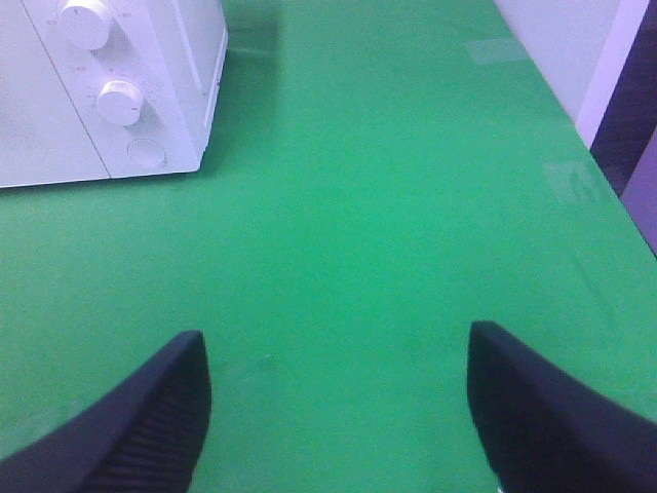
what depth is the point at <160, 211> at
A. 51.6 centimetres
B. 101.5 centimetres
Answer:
A
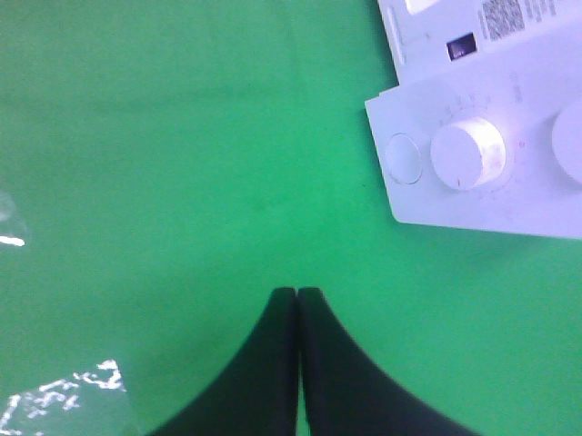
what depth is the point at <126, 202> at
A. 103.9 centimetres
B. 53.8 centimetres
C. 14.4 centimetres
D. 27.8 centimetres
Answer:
D
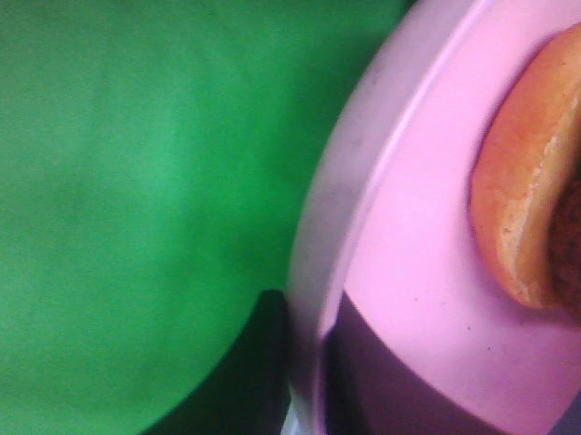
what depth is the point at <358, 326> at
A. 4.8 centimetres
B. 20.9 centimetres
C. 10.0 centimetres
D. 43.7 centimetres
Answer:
C
